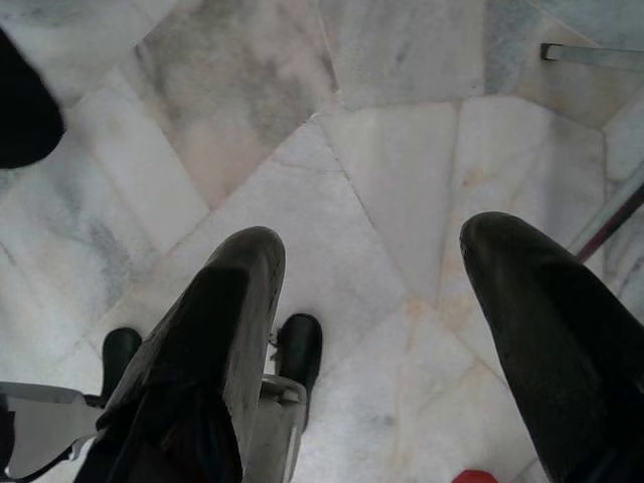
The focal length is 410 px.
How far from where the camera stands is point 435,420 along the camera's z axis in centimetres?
62.8

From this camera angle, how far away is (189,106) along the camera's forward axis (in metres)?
0.668

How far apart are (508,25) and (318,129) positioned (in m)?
0.355

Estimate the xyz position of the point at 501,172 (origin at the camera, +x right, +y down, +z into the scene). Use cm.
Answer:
(28.7, -10.6, 64.4)

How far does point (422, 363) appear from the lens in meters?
0.632

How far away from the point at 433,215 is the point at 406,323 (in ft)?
0.579

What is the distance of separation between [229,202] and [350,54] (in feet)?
1.032

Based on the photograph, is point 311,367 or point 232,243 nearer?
point 232,243

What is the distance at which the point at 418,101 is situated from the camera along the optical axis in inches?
25.70

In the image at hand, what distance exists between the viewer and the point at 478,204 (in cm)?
64.2

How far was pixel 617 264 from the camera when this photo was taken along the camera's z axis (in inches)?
24.76

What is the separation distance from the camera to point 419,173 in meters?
0.647

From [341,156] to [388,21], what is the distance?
0.787 ft

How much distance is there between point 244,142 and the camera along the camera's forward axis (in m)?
0.660

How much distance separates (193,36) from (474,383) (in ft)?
2.398

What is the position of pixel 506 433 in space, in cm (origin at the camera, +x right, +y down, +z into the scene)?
(28.6, 30.3, 62.3)

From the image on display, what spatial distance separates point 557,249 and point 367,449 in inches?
25.33

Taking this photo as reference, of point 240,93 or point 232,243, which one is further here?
point 240,93

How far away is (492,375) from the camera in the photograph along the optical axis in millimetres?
627

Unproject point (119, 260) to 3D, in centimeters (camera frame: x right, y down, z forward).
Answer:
(-33.4, 3.6, 65.8)

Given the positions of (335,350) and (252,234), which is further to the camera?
(335,350)
